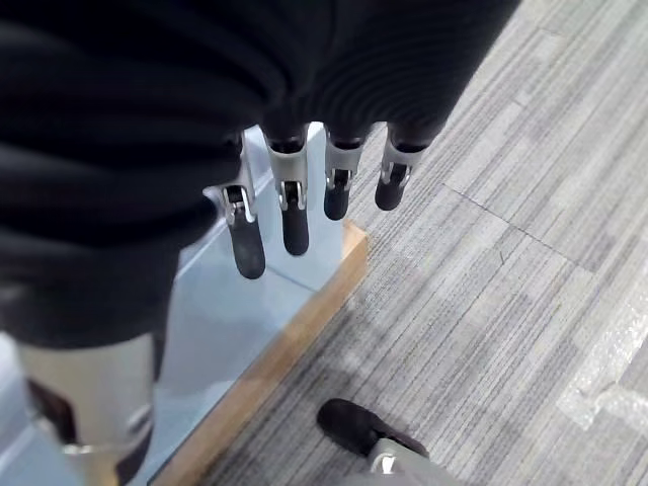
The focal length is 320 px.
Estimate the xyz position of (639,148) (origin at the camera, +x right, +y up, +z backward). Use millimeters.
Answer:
(638, 214, -601)

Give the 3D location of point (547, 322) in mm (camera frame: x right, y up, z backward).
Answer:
(402, -108, -537)

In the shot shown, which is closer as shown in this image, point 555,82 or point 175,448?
point 175,448

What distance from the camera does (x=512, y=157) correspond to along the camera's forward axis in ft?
2.056

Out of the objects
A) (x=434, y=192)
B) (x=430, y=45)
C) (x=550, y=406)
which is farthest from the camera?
(x=434, y=192)

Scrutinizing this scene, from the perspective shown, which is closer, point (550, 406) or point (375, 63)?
point (375, 63)

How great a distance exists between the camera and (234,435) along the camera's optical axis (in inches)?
21.48

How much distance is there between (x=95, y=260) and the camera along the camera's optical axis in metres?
0.071

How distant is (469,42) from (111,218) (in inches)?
3.30

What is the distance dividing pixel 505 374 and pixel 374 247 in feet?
0.998

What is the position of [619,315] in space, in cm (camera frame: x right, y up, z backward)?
(51.6, -9.4, -52.3)

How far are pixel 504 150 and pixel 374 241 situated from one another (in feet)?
1.053

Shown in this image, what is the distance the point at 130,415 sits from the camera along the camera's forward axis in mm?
115

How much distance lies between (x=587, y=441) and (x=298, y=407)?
17.84 inches

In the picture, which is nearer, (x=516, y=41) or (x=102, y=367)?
(x=102, y=367)

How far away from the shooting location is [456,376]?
0.536 m

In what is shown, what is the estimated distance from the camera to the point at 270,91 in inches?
2.41

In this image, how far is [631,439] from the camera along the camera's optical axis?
0.472 metres

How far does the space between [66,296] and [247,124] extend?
59 millimetres

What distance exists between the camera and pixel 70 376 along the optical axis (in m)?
0.087

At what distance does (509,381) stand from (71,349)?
0.613 meters

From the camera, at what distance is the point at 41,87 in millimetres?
52

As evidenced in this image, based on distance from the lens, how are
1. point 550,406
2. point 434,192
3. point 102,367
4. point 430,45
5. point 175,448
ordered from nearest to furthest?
point 430,45 → point 102,367 → point 175,448 → point 550,406 → point 434,192
